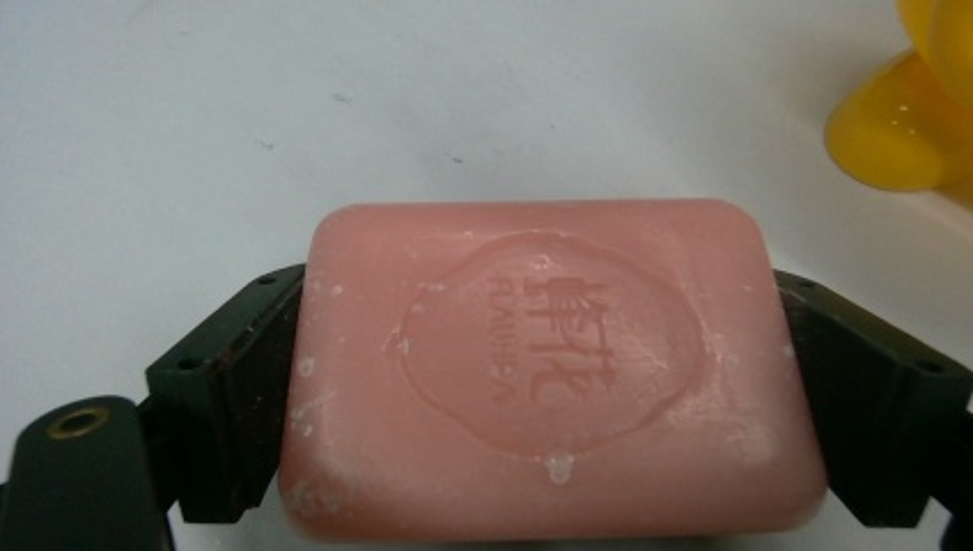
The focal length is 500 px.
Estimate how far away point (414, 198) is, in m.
0.12
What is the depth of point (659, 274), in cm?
7.4
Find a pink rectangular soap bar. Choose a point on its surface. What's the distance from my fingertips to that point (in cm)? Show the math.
Where the fingertips would meet: pixel (525, 304), depth ≈ 11.2 cm
Pink rectangular soap bar: pixel (551, 368), depth ≈ 6.8 cm
Ahead = object depth - fingertip depth = 6.8 - 11.2 = -4.4 cm
Right of the fingertips ≈ 0.0 cm
Down from the fingertips ≈ 0.6 cm
Straight-line distance = sqrt(ahead^2 + right^2 + down^2) = sqrt((-4.4)^2 + 0.0^2 + 0.6^2) = 4.4 cm
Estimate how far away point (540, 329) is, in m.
0.07
